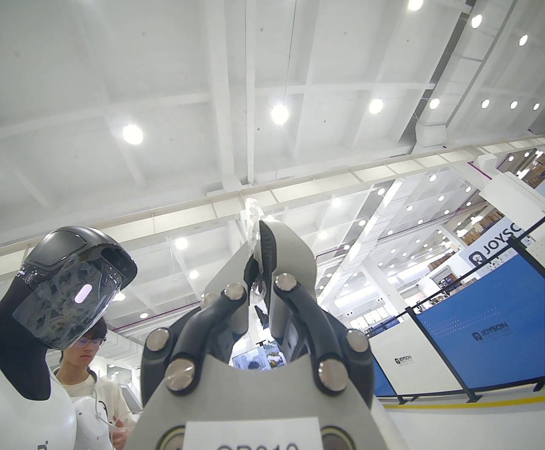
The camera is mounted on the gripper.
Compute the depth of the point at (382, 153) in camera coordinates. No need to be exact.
~532 centimetres
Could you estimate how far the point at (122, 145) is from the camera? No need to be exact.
~370 centimetres
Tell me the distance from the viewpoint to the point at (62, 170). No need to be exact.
~371 centimetres
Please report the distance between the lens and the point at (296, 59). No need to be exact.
~356 centimetres
